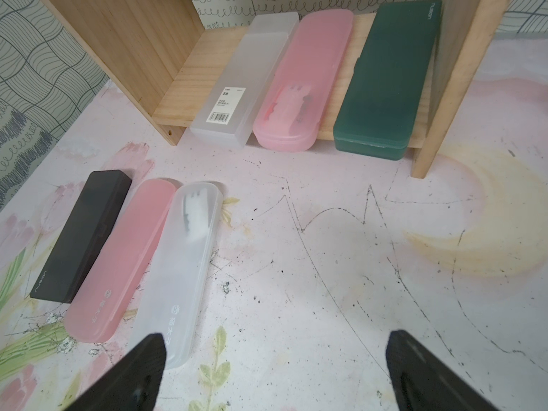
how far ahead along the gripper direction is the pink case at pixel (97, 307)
Around 15.3 cm
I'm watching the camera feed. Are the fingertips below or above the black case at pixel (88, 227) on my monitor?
Below
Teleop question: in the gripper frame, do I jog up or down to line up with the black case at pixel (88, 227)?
Down
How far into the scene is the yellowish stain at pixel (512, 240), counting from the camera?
Around 23.5 cm
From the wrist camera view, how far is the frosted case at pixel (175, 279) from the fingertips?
Around 23.8 cm
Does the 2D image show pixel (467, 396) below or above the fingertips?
Below
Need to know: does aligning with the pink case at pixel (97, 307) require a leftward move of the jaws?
Yes
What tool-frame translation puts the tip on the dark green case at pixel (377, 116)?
Right by 9.8 cm, up by 5.9 cm, forward by 18.0 cm
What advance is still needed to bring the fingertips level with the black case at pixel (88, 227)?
Around 24.4 cm
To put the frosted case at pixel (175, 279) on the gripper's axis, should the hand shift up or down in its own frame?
Down
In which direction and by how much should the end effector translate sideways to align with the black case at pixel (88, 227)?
Left by 28.0 cm
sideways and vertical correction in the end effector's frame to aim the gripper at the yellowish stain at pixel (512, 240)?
Right by 23.5 cm, down by 4.4 cm
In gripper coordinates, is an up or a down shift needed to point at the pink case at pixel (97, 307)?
Down
